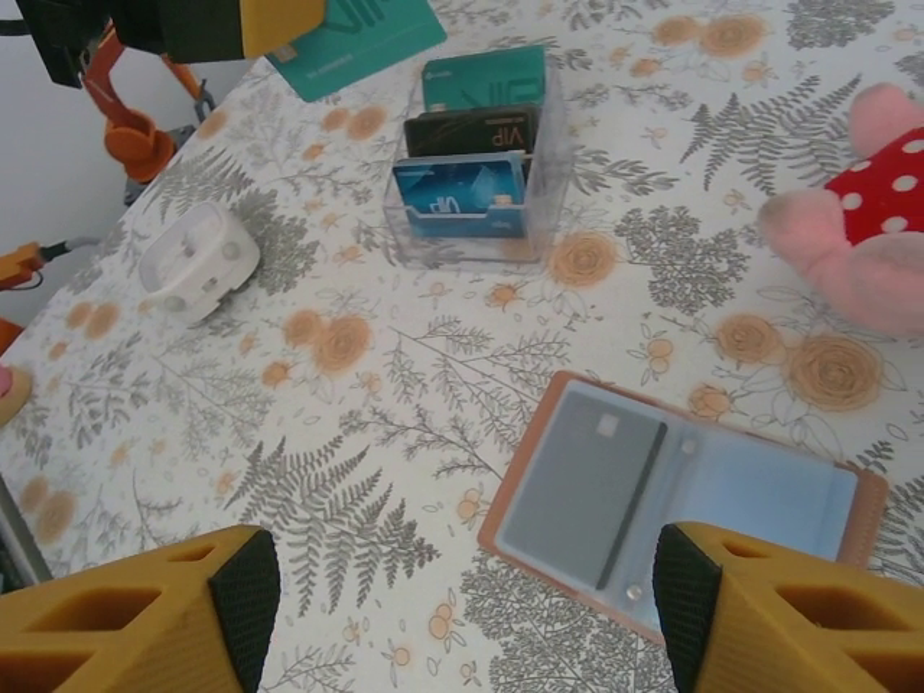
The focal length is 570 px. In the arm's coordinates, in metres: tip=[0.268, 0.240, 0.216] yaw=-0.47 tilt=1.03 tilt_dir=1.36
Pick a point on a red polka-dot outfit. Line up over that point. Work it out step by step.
Red polka-dot outfit: pixel (881, 191)
Spot straight below the gripper: (636, 625)
Offset right in the image ≈ 0.133 m
Offset up in the image ≈ 0.158 m
Image right, in the arm's axes = (cos(yaw), sin(yaw)) = (cos(-0.47), sin(-0.47)) = (0.892, -0.453)
Image up, in the arm's axes = (-sin(yaw), cos(yaw)) = (0.453, 0.892)
Move = offset right · image right + offset up · image up = 0.133 · (0.892, -0.453) + 0.158 · (0.453, 0.892) = (0.190, 0.081) m
Goal = tip + move = (0.268, 0.240) + (0.190, 0.081) = (0.458, 0.321) m
Distance to move = √(0.190² + 0.081²) = 0.207 m
Already lined up (within 0.02 m)? 0.207 ≥ 0.02, so no
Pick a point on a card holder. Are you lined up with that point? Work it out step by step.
Card holder: pixel (588, 494)
Spot straight below the gripper: (636, 625)
Offset right in the image ≈ -0.014 m
Offset up in the image ≈ 0.058 m
Image right, in the arm's axes = (cos(yaw), sin(yaw)) = (cos(-0.47), sin(-0.47)) = (0.892, -0.453)
Image up, in the arm's axes = (-sin(yaw), cos(yaw)) = (0.453, 0.892)
Move = offset right · image right + offset up · image up = -0.014 · (0.892, -0.453) + 0.058 · (0.453, 0.892) = (0.014, 0.058) m
Goal = tip + move = (0.268, 0.240) + (0.014, 0.058) = (0.282, 0.298) m
Distance to move = √(0.014² + 0.058²) = 0.060 m
Lined up (within 0.02 m)? 0.060 ≥ 0.02, so no
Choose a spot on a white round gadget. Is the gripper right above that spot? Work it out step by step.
White round gadget: pixel (207, 253)
Spot straight below the gripper: (636, 625)
Offset right in the image ≈ -0.270 m
Offset up in the image ≈ 0.256 m
Image right, in the arm's axes = (cos(yaw), sin(yaw)) = (cos(-0.47), sin(-0.47)) = (0.892, -0.453)
Image up, in the arm's axes = (-sin(yaw), cos(yaw)) = (0.453, 0.892)
Move = offset right · image right + offset up · image up = -0.270 · (0.892, -0.453) + 0.256 · (0.453, 0.892) = (-0.125, 0.351) m
Goal = tip + move = (0.268, 0.240) + (-0.125, 0.351) = (0.143, 0.591) m
Distance to move = √((-0.125)² + 0.351²) = 0.373 m
Lined up (within 0.02 m)? 0.373 ≥ 0.02, so no
